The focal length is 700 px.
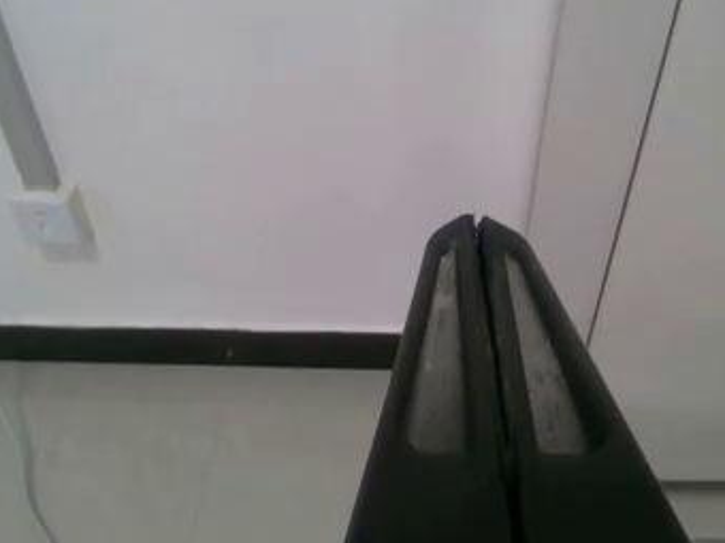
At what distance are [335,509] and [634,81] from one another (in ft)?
1.875

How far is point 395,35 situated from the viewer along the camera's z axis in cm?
63.1

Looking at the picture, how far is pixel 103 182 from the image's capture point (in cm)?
74.8

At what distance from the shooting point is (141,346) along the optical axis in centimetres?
89.0

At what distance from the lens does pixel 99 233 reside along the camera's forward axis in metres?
0.792

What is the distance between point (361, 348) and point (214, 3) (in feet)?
1.450

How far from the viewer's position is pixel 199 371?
905mm

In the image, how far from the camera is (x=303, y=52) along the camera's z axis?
2.118ft

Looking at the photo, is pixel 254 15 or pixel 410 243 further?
pixel 410 243

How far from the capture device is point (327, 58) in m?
0.649

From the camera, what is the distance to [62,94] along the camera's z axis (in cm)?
68.5

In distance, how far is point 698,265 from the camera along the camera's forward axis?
468 mm

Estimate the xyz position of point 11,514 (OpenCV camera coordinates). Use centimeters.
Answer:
(-38.3, 26.6, 78.7)

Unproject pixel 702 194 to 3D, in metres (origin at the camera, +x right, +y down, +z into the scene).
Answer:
(0.218, -0.050, 0.428)

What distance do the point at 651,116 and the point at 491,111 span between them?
0.291 metres

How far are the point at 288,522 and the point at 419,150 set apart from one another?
42.9cm

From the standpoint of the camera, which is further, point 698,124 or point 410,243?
point 410,243

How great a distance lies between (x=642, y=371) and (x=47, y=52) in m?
0.599

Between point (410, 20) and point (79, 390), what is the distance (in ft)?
1.986

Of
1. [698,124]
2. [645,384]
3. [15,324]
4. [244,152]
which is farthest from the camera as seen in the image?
[15,324]

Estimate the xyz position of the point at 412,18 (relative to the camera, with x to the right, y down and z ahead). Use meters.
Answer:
(0.045, -0.228, 0.620)

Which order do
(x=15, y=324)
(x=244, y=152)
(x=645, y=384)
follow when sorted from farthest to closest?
1. (x=15, y=324)
2. (x=244, y=152)
3. (x=645, y=384)
